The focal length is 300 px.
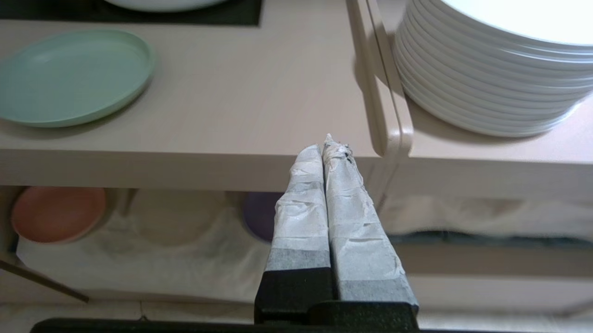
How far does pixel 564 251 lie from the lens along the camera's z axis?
780 mm

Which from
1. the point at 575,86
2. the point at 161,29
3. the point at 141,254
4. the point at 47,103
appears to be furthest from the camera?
the point at 141,254

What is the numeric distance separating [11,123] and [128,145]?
15.5 cm

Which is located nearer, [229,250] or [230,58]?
[230,58]

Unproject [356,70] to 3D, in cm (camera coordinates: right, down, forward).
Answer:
(8.2, -13.5, 41.4)

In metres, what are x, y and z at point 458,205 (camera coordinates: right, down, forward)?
(0.327, 0.076, 0.603)

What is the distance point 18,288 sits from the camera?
815 millimetres

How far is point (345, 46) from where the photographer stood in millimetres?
448

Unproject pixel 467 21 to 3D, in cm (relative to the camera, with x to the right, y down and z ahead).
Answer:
(15.4, -13.3, 26.7)

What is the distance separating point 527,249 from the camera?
778 millimetres

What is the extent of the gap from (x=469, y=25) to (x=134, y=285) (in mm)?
882

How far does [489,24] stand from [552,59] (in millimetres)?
64

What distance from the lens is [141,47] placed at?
428 millimetres

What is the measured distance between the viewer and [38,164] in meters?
0.342

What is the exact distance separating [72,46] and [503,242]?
101.7 centimetres

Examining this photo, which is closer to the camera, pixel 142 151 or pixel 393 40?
pixel 142 151

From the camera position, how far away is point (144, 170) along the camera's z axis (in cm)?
35.3

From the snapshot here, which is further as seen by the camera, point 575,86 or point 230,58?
point 230,58

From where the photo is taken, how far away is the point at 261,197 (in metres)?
0.751

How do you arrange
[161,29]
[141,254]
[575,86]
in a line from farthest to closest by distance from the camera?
[141,254] → [161,29] → [575,86]

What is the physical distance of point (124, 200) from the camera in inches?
30.07

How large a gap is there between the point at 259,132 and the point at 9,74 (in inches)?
13.71

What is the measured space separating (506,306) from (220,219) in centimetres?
84.0
